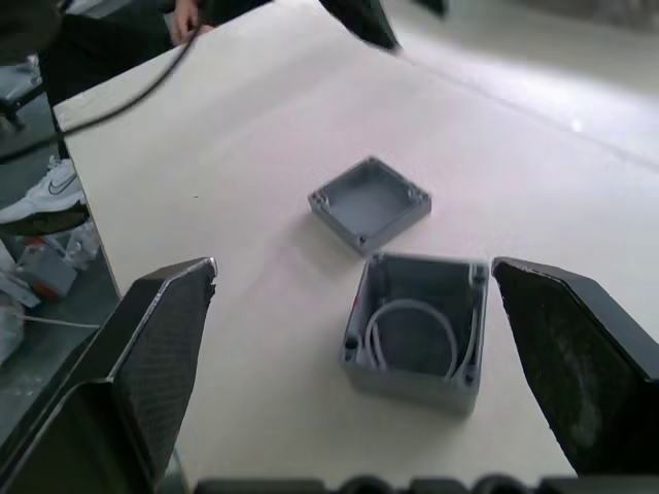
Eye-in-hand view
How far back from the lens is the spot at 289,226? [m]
0.333 m

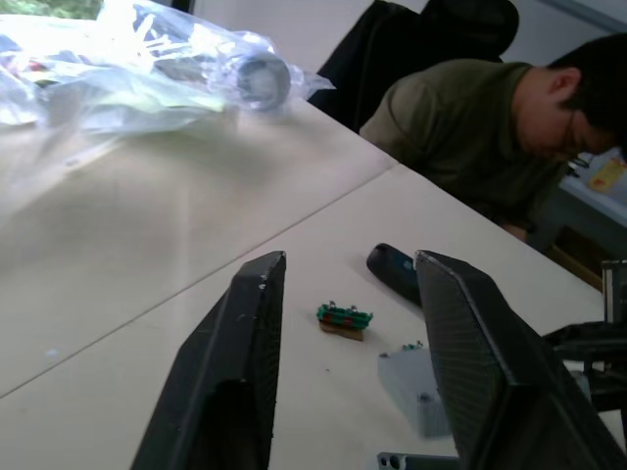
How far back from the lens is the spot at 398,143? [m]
0.795 m

